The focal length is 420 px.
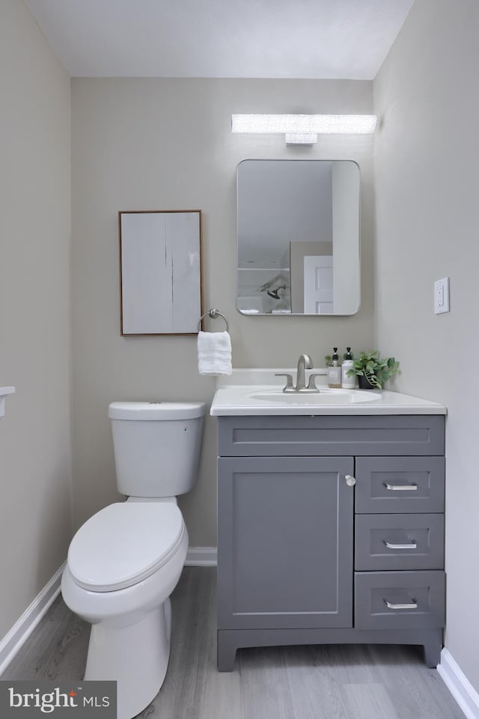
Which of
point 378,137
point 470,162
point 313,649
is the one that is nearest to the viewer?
point 470,162

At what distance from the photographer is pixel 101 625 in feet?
3.70

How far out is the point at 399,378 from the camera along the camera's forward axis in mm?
1632

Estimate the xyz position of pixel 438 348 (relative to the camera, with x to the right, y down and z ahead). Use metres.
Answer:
(0.63, -0.04, 1.31)

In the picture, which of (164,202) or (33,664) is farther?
(164,202)

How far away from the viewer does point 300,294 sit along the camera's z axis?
1.87 m

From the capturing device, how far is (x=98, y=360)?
189 centimetres

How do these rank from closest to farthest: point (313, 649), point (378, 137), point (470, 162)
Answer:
1. point (470, 162)
2. point (313, 649)
3. point (378, 137)

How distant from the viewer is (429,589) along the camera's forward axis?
1.27 m

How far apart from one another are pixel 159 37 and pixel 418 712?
95.7 inches

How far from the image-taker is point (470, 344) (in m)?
1.13

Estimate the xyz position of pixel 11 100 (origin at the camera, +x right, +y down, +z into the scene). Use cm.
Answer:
(-77, -87, 141)

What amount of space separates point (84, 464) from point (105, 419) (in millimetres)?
229

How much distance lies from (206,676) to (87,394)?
118 centimetres

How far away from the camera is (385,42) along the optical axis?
1676 mm

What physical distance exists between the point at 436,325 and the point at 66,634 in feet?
5.35

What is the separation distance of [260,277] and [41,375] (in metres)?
0.99

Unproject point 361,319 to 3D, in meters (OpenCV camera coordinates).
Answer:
(0.56, -0.18, 1.90)

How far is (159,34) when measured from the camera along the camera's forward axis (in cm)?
163

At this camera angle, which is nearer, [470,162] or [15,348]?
[470,162]

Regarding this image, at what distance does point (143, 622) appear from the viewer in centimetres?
118

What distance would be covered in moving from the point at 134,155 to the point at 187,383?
106 cm
